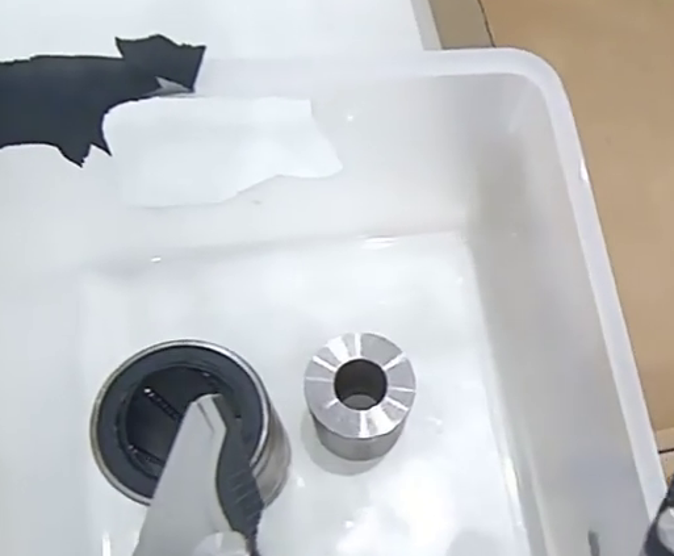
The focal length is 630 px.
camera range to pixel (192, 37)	0.345m.
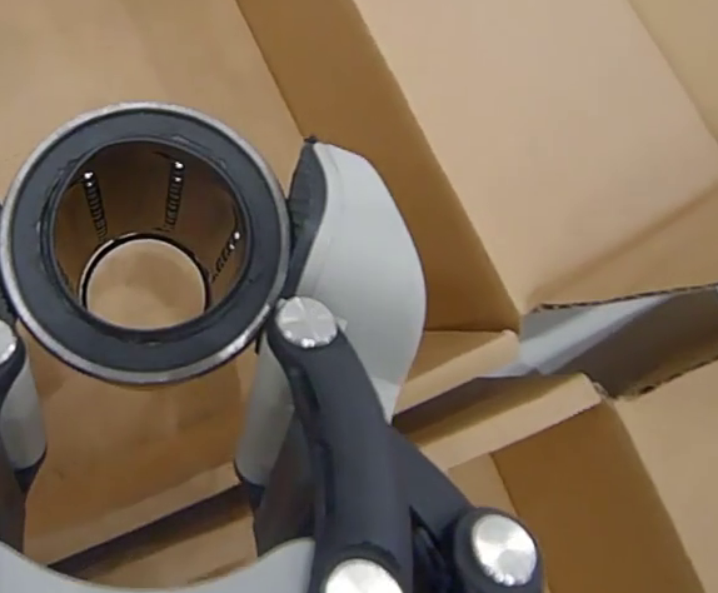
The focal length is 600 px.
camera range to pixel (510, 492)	0.236m.
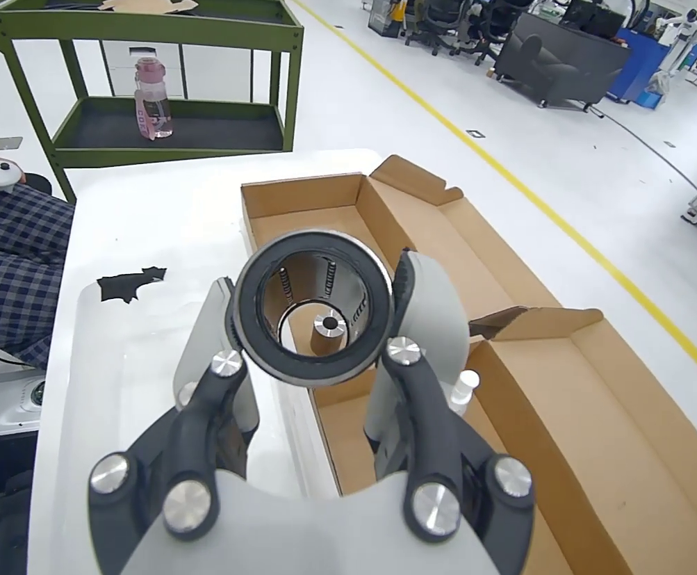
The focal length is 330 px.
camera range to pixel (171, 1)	0.848m.
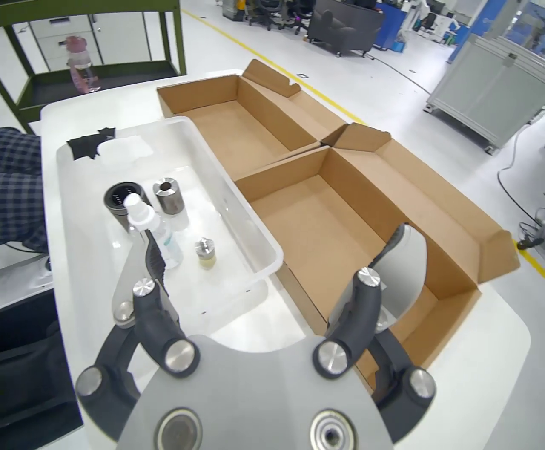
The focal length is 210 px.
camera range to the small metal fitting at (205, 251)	0.269m.
